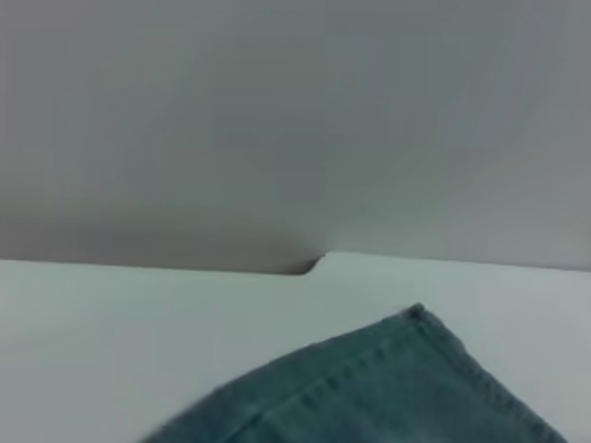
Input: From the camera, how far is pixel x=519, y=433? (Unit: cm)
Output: Around 58.4 centimeters.
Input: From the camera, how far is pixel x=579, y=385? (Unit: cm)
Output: Around 70.6 centimeters.
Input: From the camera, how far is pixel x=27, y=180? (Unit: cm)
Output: Around 45.2 centimeters.
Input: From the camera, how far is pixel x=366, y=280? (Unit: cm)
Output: Around 64.3 centimeters.
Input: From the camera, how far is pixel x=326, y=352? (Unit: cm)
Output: Around 53.6 centimeters.
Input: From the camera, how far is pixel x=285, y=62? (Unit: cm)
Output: Around 48.2 centimeters.
